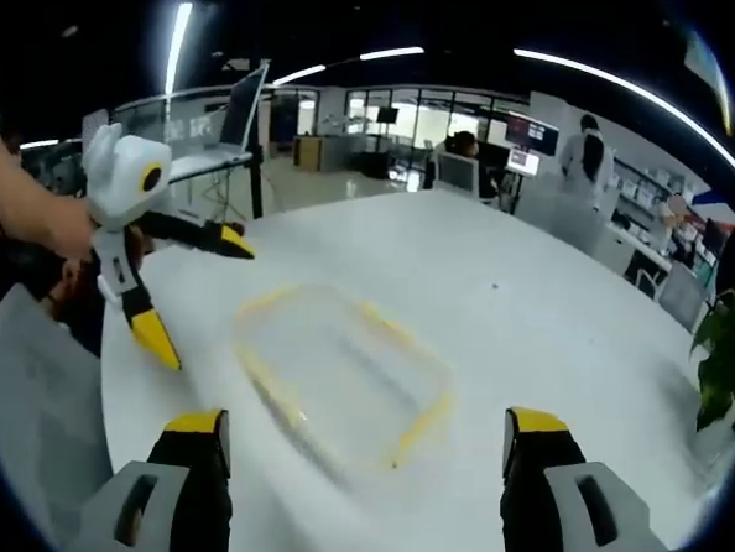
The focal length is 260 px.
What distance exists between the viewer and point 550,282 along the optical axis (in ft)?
1.59

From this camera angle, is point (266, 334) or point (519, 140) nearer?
point (266, 334)

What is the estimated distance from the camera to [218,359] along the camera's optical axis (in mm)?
246

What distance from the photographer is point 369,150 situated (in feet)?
16.31

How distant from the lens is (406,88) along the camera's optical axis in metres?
4.52

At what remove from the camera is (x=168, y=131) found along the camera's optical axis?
3.65 m

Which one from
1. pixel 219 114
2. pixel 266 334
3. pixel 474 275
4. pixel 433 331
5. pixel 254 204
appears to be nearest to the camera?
pixel 266 334

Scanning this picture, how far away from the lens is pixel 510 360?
0.946 ft

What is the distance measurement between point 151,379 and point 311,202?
125.56 inches

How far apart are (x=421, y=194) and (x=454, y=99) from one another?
16.250 ft

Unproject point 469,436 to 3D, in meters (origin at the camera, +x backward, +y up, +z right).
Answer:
(-0.202, -0.151, 0.098)

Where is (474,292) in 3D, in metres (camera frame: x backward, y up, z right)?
(-0.414, -0.027, 0.179)

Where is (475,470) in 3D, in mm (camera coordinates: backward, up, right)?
(-170, -171, 97)

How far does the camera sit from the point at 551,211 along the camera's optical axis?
2091mm

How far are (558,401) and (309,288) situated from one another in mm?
375

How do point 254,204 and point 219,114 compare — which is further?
point 219,114

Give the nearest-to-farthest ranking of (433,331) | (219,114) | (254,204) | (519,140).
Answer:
1. (433,331)
2. (254,204)
3. (519,140)
4. (219,114)

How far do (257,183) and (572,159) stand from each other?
2.60 metres

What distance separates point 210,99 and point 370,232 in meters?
5.91

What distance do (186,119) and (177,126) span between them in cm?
23.8

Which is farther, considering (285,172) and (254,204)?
(285,172)

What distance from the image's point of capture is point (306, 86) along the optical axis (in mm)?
4630

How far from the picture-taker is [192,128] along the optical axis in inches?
155.18
